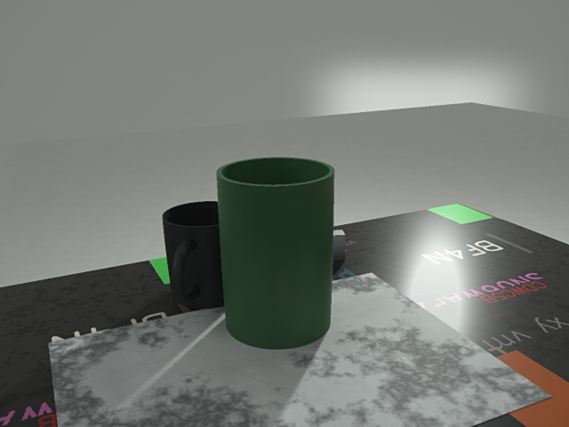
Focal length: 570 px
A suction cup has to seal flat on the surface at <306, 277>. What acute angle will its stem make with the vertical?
89°
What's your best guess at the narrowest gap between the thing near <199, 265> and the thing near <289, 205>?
5 mm
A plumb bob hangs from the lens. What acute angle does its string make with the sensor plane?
19°
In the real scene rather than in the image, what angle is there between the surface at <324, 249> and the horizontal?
89°
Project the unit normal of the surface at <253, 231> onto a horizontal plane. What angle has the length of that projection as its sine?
90°
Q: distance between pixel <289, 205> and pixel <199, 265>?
125 mm
